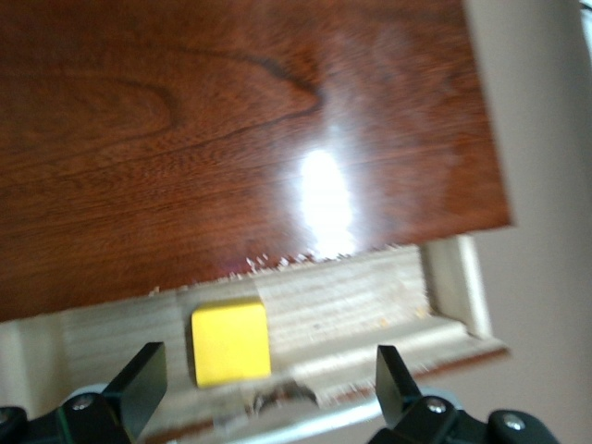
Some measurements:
[INFO] the yellow block left-right relation to gripper: Left
[INFO] TCP to the yellow block along tool axis: 8.1 centimetres
